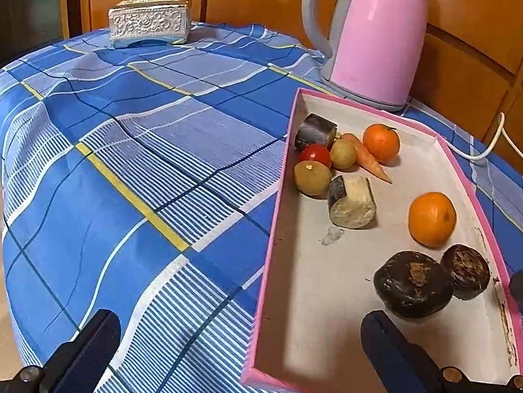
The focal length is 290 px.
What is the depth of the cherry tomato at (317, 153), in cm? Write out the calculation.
True size: about 2.4 cm
Edge pixels: (301, 150), (330, 157)
Size in pixels = sqrt((330 - 301)^2 + (157 - 150)^2) = 30 px
Depth = focal length * true size / size in pixels = 290 * 2.4 / 30 = 23.2 cm
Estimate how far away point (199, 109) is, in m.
0.304
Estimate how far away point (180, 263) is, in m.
0.168
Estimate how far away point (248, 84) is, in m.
0.363
